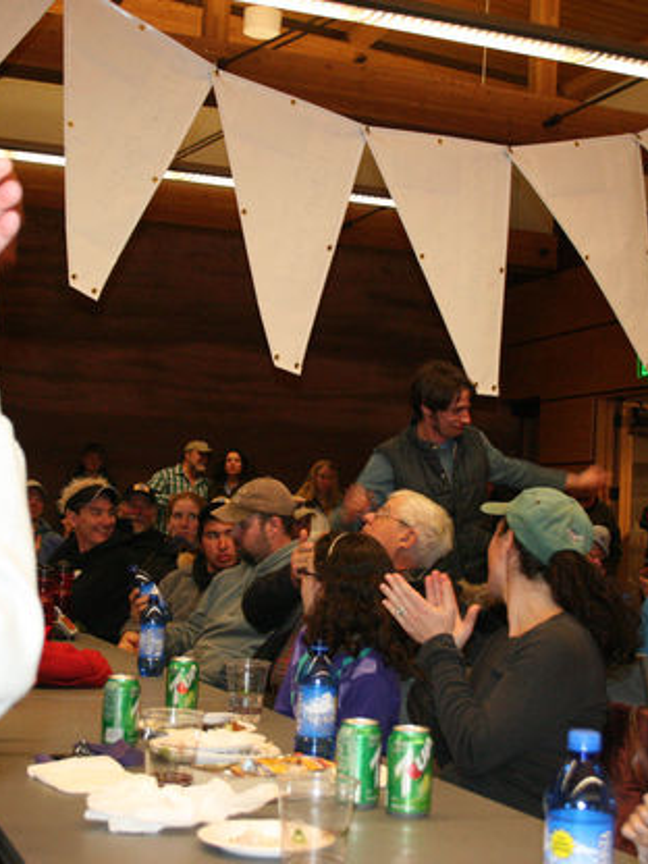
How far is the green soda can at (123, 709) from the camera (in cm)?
222.3
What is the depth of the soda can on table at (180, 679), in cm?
253.5
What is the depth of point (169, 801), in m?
1.704
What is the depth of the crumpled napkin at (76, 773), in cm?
195.3
